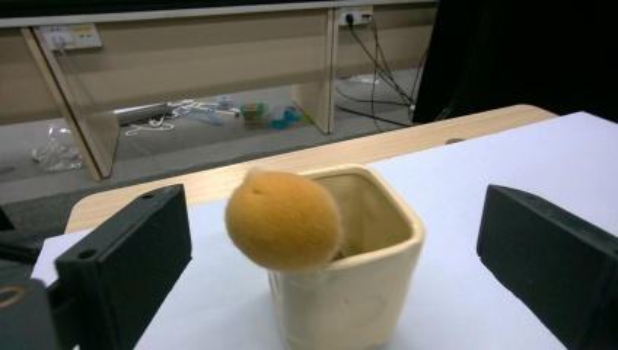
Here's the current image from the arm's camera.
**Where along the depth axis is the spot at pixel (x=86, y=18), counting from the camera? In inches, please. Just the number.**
43.0

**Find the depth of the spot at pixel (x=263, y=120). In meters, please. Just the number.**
1.912

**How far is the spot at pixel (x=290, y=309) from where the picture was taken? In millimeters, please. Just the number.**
169

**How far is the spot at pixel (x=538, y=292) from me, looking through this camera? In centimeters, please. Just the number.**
7.4

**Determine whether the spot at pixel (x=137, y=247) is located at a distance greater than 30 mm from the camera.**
Yes

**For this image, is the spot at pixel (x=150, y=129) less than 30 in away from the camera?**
No

